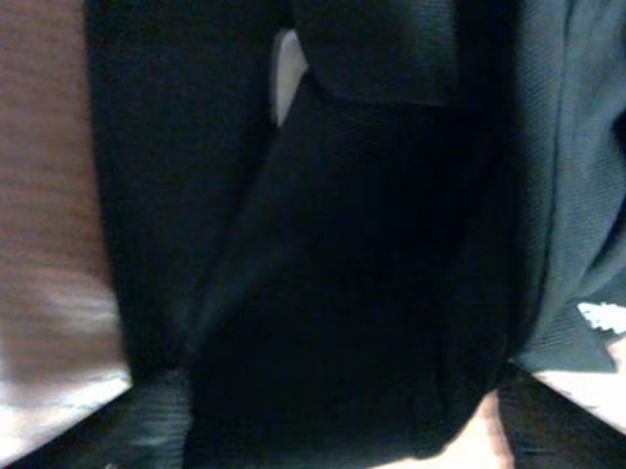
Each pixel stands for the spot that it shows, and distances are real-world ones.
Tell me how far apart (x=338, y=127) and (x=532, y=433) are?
7.5cm

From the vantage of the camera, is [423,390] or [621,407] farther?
[621,407]

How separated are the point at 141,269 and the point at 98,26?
0.05 metres

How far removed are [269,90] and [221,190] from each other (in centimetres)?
2.5

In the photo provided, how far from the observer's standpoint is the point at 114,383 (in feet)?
0.34

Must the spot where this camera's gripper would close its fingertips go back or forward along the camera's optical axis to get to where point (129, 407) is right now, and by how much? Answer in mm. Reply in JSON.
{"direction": "back", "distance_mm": 23}

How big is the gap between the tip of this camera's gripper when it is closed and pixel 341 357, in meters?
0.01

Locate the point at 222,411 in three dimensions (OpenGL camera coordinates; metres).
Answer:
(-0.021, -0.041, -0.100)

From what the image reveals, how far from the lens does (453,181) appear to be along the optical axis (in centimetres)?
10.6

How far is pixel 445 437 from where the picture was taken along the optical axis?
0.349ft

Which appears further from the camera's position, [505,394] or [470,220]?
[470,220]

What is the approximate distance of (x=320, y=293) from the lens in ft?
0.35

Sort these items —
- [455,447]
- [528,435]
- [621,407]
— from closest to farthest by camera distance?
1. [528,435]
2. [455,447]
3. [621,407]

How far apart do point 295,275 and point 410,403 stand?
44mm

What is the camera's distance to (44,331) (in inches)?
3.80

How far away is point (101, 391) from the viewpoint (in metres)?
0.10

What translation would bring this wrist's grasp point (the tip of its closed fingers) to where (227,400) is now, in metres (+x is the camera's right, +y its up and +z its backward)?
(-0.025, -0.005, -0.006)

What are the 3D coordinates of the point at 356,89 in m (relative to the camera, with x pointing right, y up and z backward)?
(0.010, 0.034, -0.099)

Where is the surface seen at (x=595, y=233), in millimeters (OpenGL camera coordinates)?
(74, 0, -106)

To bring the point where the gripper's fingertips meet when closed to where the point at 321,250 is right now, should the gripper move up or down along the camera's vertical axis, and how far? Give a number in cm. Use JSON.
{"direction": "up", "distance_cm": 3.0}

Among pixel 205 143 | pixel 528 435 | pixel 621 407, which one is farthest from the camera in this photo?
pixel 621 407

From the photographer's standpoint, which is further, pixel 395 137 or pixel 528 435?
pixel 395 137

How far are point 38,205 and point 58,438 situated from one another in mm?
49

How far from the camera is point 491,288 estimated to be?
102mm

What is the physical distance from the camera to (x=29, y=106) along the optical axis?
8.6cm

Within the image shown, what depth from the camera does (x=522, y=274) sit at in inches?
3.85

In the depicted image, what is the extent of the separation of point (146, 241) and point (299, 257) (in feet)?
0.11
